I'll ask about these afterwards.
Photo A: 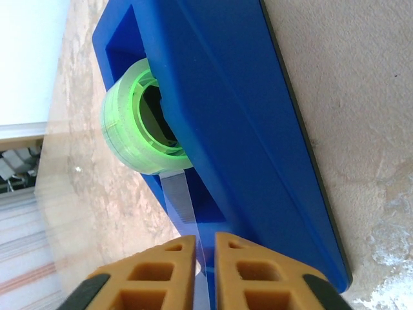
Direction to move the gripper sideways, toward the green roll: left.
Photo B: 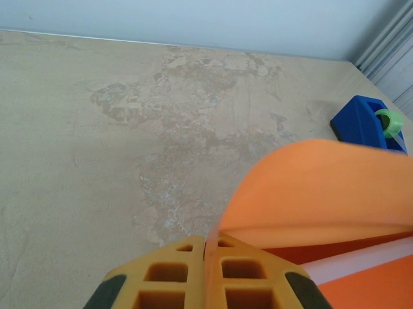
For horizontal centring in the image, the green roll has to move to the left.
